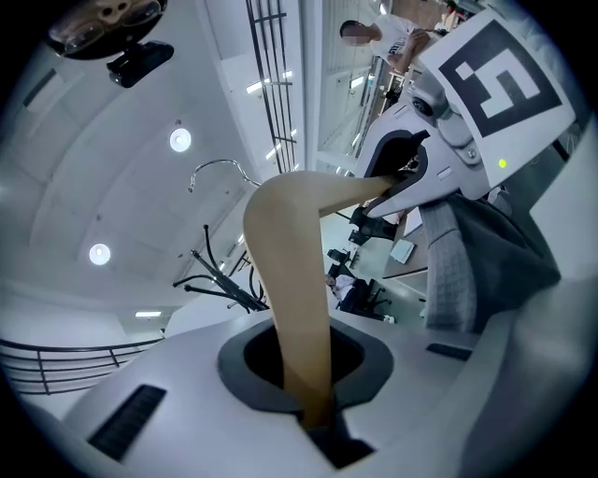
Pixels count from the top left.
1. Q: distance between pixel (x=415, y=257) and pixel (x=204, y=171)?
A: 2.6 m B: 11.7 m C: 5.5 m
C
2. Q: distance between pixel (x=424, y=189) and pixel (x=294, y=203) (metres)? A rough figure will do.
0.1 m
3. Q: distance between pixel (x=316, y=141) and pixel (x=223, y=133)?
A: 3.1 m B: 11.1 m C: 5.8 m
A
4. What's the range from the camera to pixel (x=316, y=141)?
A: 1.4 m B: 3.0 m
B
5. Which one is farther, camera-wise: pixel (x=424, y=189) or pixel (x=415, y=257)?
A: pixel (x=424, y=189) B: pixel (x=415, y=257)
B
6. please estimate depth for pixel (x=294, y=203)
Use metres. A rough figure will do.
0.1 m
7. Check whether the distance from the camera to pixel (x=223, y=133) is below 2 m.
A: No B: Yes
A
